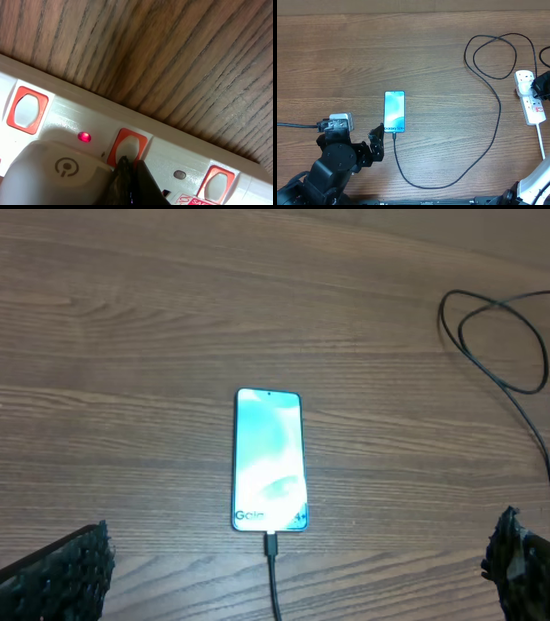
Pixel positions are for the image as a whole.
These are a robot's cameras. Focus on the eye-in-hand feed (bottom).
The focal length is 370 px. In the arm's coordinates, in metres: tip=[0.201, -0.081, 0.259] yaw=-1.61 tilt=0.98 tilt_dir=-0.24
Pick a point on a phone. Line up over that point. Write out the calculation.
Phone: pixel (269, 457)
Spot straight below the gripper: (199, 596)
Gap right in the picture ≈ 0.056 m
Gap up in the picture ≈ 0.133 m
Picture right, in the arm's axes = (cos(yaw), sin(yaw)) = (cos(-1.61), sin(-1.61)) = (-0.039, -0.999)
Picture up, in the arm's axes = (-sin(yaw), cos(yaw)) = (0.999, -0.039)
Move = gap right × picture right + gap up × picture up = 0.056 × (-0.039, -0.999) + 0.133 × (0.999, -0.039) = (0.131, -0.061) m
Goal = tip + move = (0.201, -0.081) + (0.131, -0.061) = (0.332, -0.142) m
Length of the move = √(0.131² + (-0.061)²) = 0.145 m
Already lined up (within 0.02 m)? 0.145 ≥ 0.02, so no
